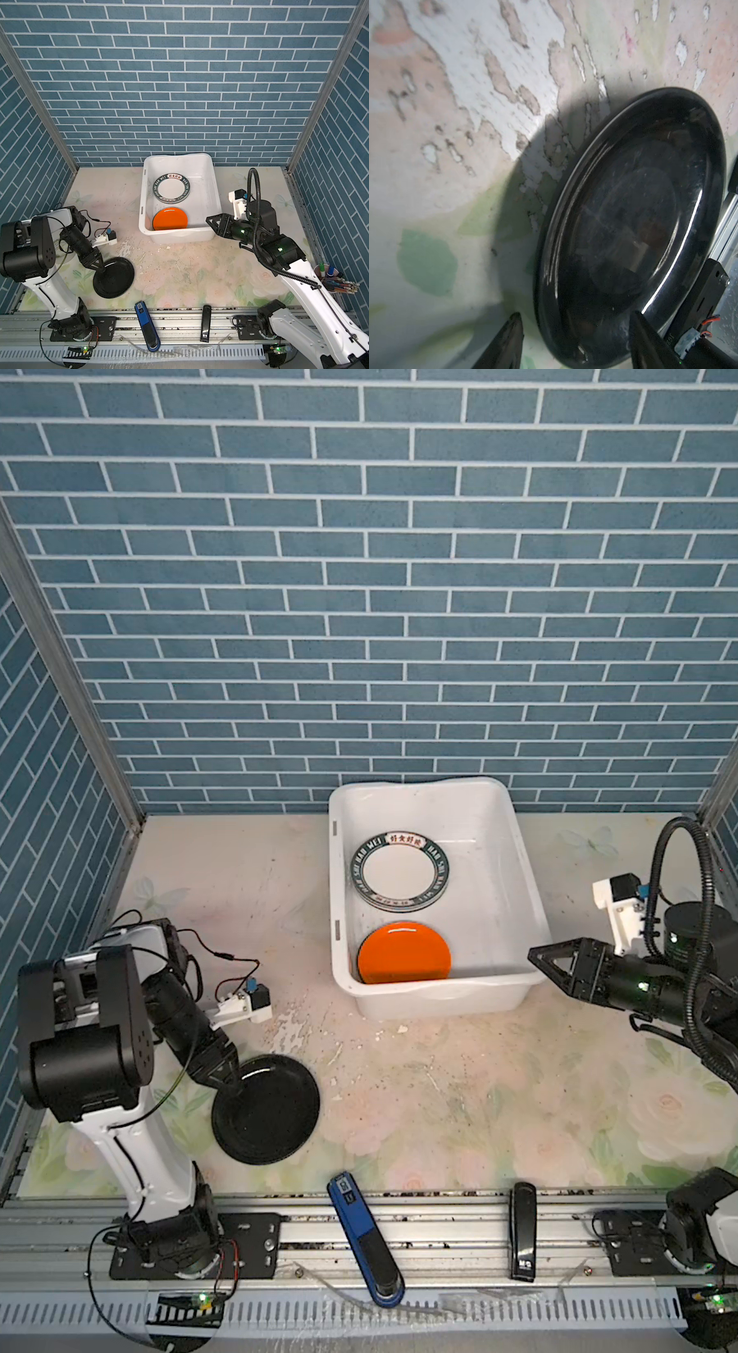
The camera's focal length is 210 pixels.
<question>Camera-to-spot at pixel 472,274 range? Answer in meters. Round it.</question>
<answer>Roughly 0.08 metres from the viewpoint.</answer>
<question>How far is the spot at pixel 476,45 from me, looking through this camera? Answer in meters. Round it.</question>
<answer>Estimated at 0.07 metres.</answer>
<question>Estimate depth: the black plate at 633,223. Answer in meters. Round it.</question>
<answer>It's roughly 0.12 metres from the lens.</answer>
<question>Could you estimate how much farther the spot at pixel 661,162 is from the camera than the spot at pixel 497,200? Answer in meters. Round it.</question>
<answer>That's about 0.03 metres.</answer>
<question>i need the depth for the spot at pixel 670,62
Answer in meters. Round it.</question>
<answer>0.11 metres, roughly.</answer>
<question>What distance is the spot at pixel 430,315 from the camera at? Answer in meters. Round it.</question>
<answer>0.08 metres or so.</answer>
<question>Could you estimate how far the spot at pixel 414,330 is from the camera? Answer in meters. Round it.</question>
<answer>I'd say 0.08 metres.</answer>
